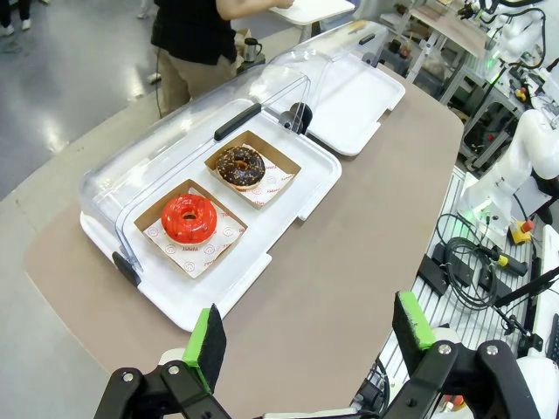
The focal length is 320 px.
(1) The red donut at (x=188, y=219) closer than the chocolate donut at (x=241, y=166)? (yes/no)
Solution: yes
(2) Does the camera see point (x=124, y=19) at a greater distance than point (x=127, y=393)? (yes/no)
Solution: yes
(3) Determine whether point (x=439, y=301) is located at a distance greater than 31 cm from the camera. (yes/no)
Solution: yes
(4) What's the camera depth reading for point (x=182, y=46) in centimeters?
Solution: 81.8 cm
(5) Tell me the distance from the viewpoint to point (x=316, y=82). Give it in centimeters.
Solution: 61.7 cm
